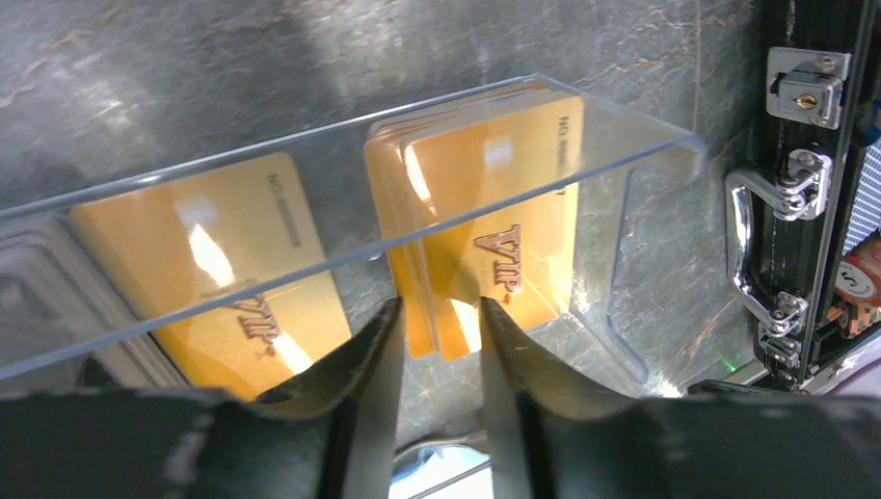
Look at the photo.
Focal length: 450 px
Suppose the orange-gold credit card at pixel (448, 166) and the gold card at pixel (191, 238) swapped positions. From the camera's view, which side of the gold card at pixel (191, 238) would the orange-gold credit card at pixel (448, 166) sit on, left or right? left
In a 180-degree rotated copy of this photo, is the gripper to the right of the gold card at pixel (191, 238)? no
